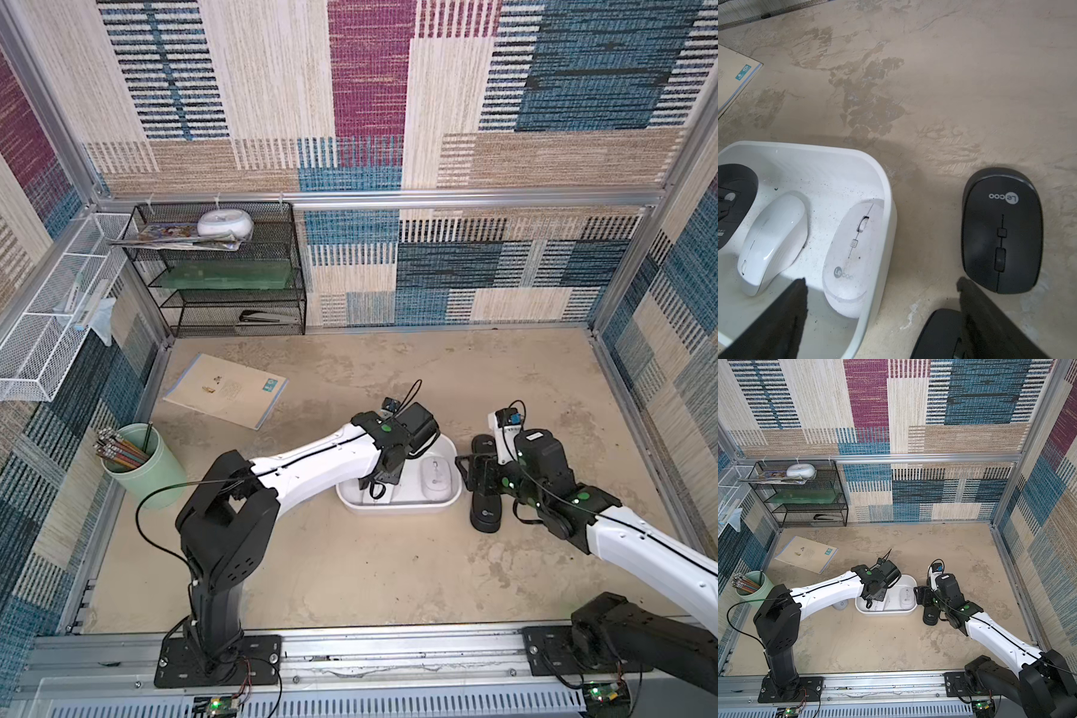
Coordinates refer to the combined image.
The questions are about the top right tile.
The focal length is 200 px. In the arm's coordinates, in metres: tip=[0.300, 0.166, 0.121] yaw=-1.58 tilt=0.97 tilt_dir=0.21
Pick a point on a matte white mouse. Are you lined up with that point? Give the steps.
Matte white mouse: pixel (856, 254)
Going straight down, the gripper lands at: (919, 290)
Offset right in the image ≈ -0.051 m
Offset up in the image ≈ 0.028 m
Image right, in the arm's axes = (cos(yaw), sin(yaw)) = (cos(-1.58), sin(-1.58)) = (-0.009, -1.000)
Image up, in the arm's axes = (-sin(yaw), cos(yaw)) = (1.000, -0.009)
Move = offset right * image right + offset up * image up = -0.051 * (-0.009, -1.000) + 0.028 * (1.000, -0.009) = (0.028, 0.051) m
New position = tip + move = (0.300, 0.166) + (0.028, 0.051) = (0.328, 0.217) m
Distance to move = sqrt(0.028^2 + 0.051^2) = 0.058 m
Lined up (within 0.02 m)? 0.058 >= 0.02, so no
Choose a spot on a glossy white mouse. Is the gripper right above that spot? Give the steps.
Glossy white mouse: pixel (776, 242)
Going straight down, the gripper lands at: (919, 290)
Offset right in the image ≈ -0.151 m
Offset up in the image ≈ 0.043 m
Image right, in the arm's axes = (cos(yaw), sin(yaw)) = (cos(-1.58), sin(-1.58)) = (-0.009, -1.000)
Image up, in the arm's axes = (-sin(yaw), cos(yaw)) = (1.000, -0.009)
Move = offset right * image right + offset up * image up = -0.151 * (-0.009, -1.000) + 0.043 * (1.000, -0.009) = (0.044, 0.151) m
New position = tip + move = (0.300, 0.166) + (0.044, 0.151) = (0.344, 0.317) m
Distance to move = sqrt(0.044^2 + 0.151^2) = 0.157 m
Lined up (within 0.02 m)? 0.157 >= 0.02, so no
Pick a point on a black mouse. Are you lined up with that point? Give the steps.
Black mouse: pixel (742, 185)
Going straight down, the gripper lands at: (919, 290)
Offset right in the image ≈ -0.159 m
Offset up in the image ≈ 0.086 m
Image right, in the arm's axes = (cos(yaw), sin(yaw)) = (cos(-1.58), sin(-1.58)) = (-0.009, -1.000)
Image up, in the arm's axes = (-sin(yaw), cos(yaw)) = (1.000, -0.009)
Move = offset right * image right + offset up * image up = -0.159 * (-0.009, -1.000) + 0.086 * (1.000, -0.009) = (0.087, 0.158) m
New position = tip + move = (0.300, 0.166) + (0.087, 0.158) = (0.387, 0.324) m
Distance to move = sqrt(0.087^2 + 0.158^2) = 0.180 m
Lined up (within 0.02 m)? 0.180 >= 0.02, so no
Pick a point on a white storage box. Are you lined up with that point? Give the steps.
White storage box: pixel (887, 192)
Going straight down, the gripper lands at: (919, 290)
Offset right in the image ≈ -0.010 m
Offset up in the image ≈ 0.065 m
Image right, in the arm's axes = (cos(yaw), sin(yaw)) = (cos(-1.58), sin(-1.58)) = (-0.009, -1.000)
Image up, in the arm's axes = (-sin(yaw), cos(yaw)) = (1.000, -0.009)
Move = offset right * image right + offset up * image up = -0.010 * (-0.009, -1.000) + 0.065 * (1.000, -0.009) = (0.065, 0.009) m
New position = tip + move = (0.300, 0.166) + (0.065, 0.009) = (0.365, 0.175) m
Distance to move = sqrt(0.065^2 + 0.009^2) = 0.066 m
Lined up (within 0.02 m)? 0.066 >= 0.02, so no
